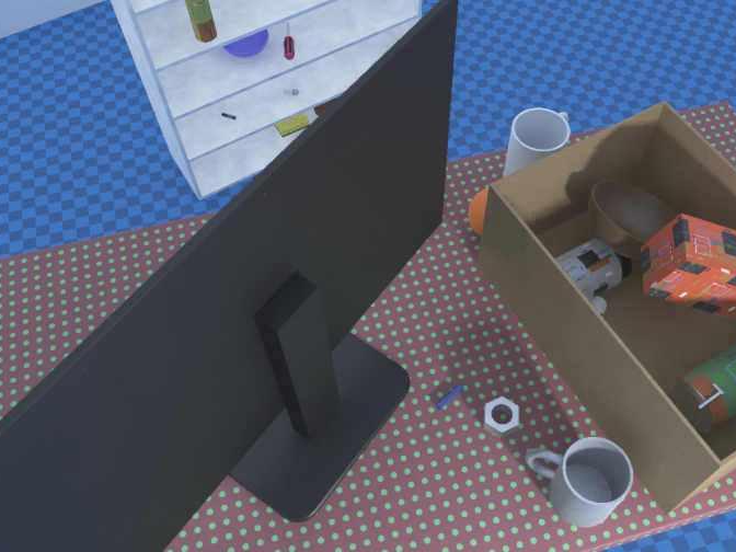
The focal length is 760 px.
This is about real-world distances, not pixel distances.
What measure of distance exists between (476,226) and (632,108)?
166.0 centimetres

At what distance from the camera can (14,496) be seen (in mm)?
507

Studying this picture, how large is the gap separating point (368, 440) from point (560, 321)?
0.844 ft

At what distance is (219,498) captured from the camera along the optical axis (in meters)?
0.85

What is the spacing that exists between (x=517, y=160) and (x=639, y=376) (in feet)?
1.20

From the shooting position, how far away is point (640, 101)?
2.43 meters

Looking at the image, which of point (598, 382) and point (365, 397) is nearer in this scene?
point (598, 382)

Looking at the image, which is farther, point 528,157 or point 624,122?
point 528,157

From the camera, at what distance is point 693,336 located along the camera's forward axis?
93.0 cm

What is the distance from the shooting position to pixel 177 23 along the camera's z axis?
1.94m

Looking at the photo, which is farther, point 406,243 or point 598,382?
point 406,243

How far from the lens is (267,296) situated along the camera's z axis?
65.7 centimetres

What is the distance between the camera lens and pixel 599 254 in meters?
0.92

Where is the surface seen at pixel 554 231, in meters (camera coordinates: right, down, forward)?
(0.254, -0.060, 1.022)

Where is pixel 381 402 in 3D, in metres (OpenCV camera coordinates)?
(0.016, 0.149, 0.895)

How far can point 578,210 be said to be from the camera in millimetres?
1025

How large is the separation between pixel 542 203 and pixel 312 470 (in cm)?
43.0

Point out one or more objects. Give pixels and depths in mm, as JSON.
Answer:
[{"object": "mug", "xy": [588, 476], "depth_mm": 843}, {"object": "bowl", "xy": [627, 215], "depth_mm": 960}, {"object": "nut", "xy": [505, 407], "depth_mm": 883}, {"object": "box", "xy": [714, 268], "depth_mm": 772}]
